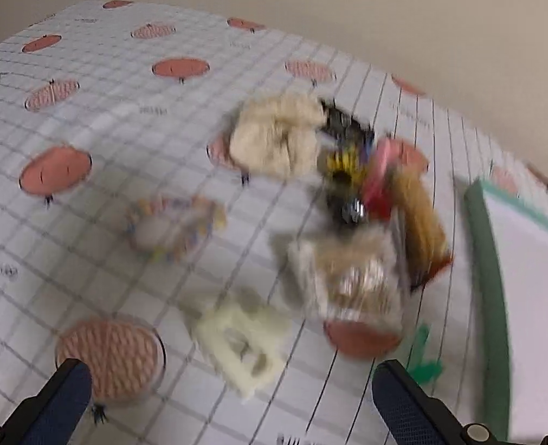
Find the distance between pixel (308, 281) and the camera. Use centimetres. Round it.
21 centimetres
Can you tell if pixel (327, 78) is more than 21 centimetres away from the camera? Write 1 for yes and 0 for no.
1
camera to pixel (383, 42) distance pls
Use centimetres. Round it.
49 centimetres
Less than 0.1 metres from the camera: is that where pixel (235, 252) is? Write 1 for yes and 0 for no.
0
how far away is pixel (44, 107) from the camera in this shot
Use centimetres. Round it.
31 centimetres
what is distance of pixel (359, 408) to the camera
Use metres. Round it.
0.19 metres
